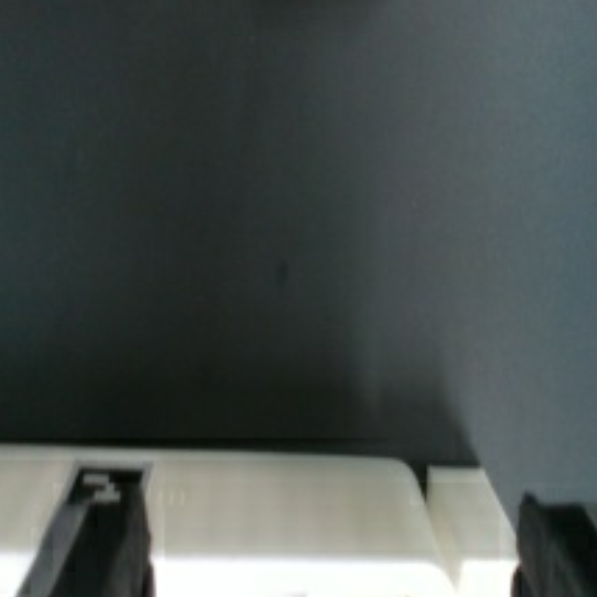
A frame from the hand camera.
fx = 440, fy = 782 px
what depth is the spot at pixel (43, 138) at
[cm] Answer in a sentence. The distance between the lens and the spot at pixel (43, 138) is 13.0 cm.
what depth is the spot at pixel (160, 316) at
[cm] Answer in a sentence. The distance between the lens and the spot at pixel (160, 316) is 14.2 cm.
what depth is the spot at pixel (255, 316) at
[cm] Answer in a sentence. The distance between the lens and the spot at pixel (255, 316) is 14.4 cm.
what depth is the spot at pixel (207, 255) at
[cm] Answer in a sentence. The distance between the lens and the spot at pixel (207, 255) is 14.0 cm.
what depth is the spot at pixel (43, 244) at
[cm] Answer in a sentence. The distance between the lens and the spot at pixel (43, 244) is 13.6 cm.
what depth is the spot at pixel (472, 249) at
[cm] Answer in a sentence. The distance between the lens and the spot at pixel (472, 249) is 14.6 cm.
